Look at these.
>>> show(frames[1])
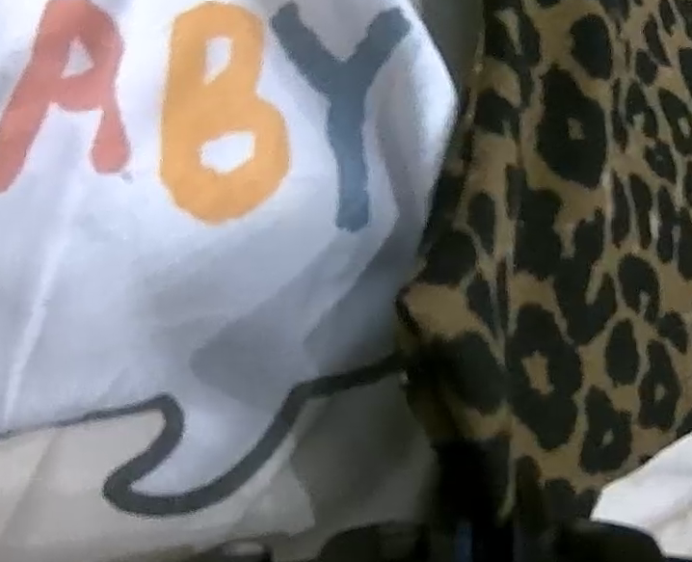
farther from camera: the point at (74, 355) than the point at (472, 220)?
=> No
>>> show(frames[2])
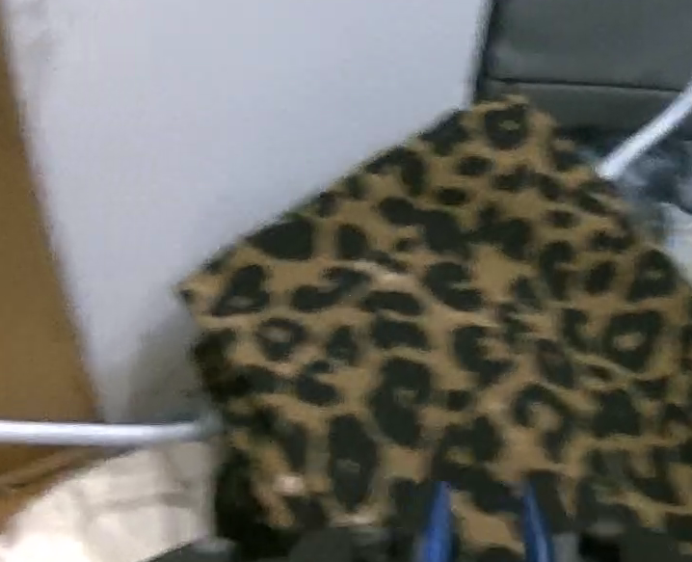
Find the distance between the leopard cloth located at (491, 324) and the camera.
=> 256 millimetres
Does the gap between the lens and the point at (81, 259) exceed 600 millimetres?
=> No
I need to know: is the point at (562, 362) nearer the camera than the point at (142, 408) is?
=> Yes
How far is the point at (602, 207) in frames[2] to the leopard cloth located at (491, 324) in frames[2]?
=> 82 millimetres
